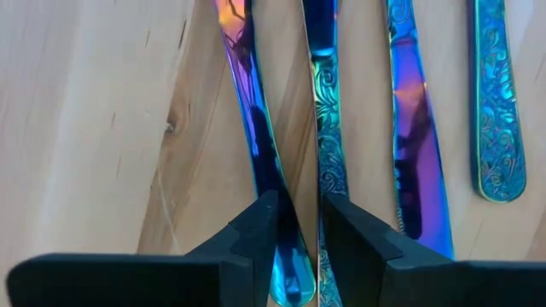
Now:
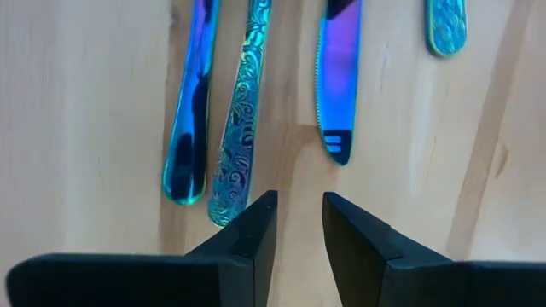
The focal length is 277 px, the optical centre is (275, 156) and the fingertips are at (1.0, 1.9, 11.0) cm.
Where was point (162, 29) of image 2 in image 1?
[157, 132]
